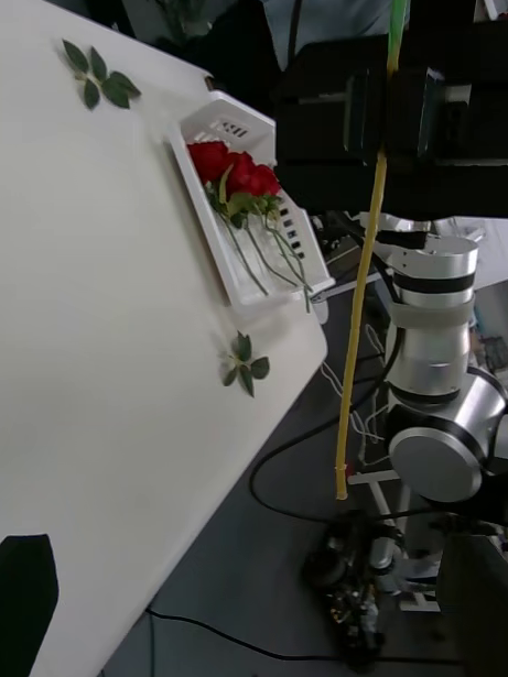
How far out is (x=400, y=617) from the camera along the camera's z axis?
2.738 meters

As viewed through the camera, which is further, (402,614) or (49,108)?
(402,614)

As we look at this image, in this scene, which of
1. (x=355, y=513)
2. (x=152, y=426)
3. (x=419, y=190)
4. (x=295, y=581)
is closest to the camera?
(x=419, y=190)

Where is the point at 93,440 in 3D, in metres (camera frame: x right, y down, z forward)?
(-0.169, 0.108, 0.452)

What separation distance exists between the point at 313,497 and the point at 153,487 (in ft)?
6.593

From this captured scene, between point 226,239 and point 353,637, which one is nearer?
point 226,239

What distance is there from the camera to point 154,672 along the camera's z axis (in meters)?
1.291

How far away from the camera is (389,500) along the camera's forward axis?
2923 mm

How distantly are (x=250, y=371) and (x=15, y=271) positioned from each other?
0.413 metres

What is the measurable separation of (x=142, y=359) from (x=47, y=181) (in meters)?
0.239

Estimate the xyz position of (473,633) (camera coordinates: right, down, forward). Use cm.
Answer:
(4.6, 6.2, 9.1)

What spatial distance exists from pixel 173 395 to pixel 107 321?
0.132m

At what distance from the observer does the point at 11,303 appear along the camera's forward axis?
0.418m

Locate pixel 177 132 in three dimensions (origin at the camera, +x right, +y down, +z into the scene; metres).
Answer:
(-0.124, -0.337, 0.697)

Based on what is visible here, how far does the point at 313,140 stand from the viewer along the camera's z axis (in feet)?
0.631

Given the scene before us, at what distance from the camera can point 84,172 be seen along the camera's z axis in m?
0.553

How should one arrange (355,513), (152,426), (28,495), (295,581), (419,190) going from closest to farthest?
(419,190) → (28,495) → (152,426) → (295,581) → (355,513)

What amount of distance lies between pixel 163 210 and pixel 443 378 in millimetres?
488

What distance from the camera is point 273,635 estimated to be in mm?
1760

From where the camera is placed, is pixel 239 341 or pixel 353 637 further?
pixel 353 637

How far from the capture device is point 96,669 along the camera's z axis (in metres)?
0.387

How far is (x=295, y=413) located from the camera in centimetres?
246.5

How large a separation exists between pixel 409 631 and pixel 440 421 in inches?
123.27
